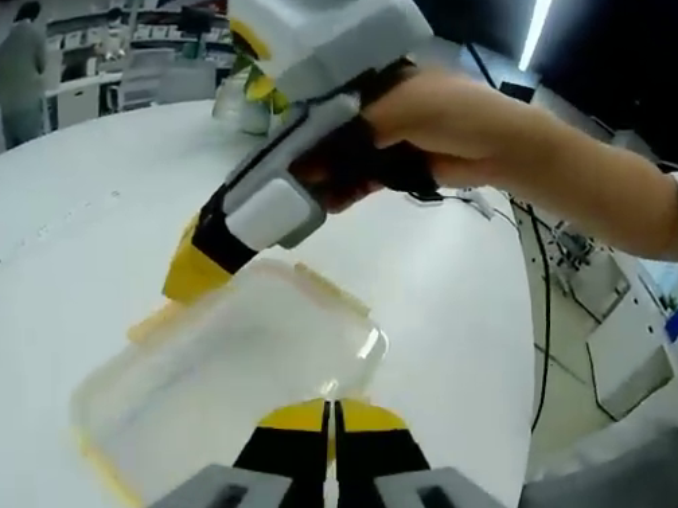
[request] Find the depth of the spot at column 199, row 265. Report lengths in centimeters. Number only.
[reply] 11.0
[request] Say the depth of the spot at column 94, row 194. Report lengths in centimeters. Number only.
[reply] 29.5
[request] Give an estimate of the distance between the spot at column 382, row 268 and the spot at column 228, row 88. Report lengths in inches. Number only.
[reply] 24.5
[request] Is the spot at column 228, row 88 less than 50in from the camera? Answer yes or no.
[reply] yes
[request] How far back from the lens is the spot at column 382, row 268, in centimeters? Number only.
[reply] 35.5
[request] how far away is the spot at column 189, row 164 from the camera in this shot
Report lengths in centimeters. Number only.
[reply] 43.2
